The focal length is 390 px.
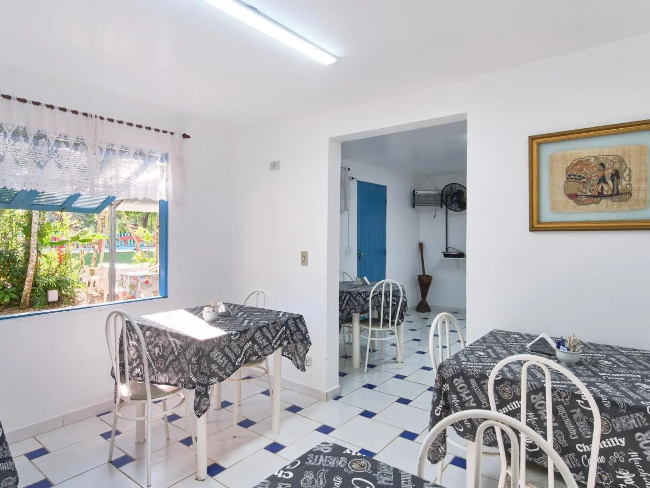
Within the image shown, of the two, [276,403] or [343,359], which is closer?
[276,403]

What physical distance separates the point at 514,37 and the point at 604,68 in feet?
1.74

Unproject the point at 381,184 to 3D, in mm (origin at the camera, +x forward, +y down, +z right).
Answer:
(6210, -945, 902)

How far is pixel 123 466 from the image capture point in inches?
88.3

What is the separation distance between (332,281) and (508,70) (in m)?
1.96

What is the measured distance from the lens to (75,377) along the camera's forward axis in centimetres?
281

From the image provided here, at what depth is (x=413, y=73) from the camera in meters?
2.44

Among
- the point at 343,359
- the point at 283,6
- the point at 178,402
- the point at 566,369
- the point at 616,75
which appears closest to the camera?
the point at 566,369

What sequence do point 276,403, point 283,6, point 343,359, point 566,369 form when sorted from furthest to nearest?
point 343,359 > point 276,403 > point 283,6 > point 566,369

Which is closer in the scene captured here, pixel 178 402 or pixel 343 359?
pixel 178 402

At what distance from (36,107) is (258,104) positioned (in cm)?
148

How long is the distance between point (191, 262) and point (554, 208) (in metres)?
2.88

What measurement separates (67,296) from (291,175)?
2.01 metres

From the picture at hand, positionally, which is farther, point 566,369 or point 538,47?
point 538,47

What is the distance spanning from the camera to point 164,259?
11.2 feet

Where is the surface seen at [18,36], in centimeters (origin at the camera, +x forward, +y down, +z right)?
(199, -106, -157)

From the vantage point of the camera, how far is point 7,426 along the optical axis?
248cm

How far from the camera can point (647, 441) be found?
1.25 meters

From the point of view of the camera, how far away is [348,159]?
18.1 ft

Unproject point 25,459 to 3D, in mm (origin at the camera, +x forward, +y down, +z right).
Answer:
(2307, 1276, -1778)

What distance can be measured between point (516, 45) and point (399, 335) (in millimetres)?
2899

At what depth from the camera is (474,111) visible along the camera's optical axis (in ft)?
8.18

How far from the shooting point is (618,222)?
2.02m
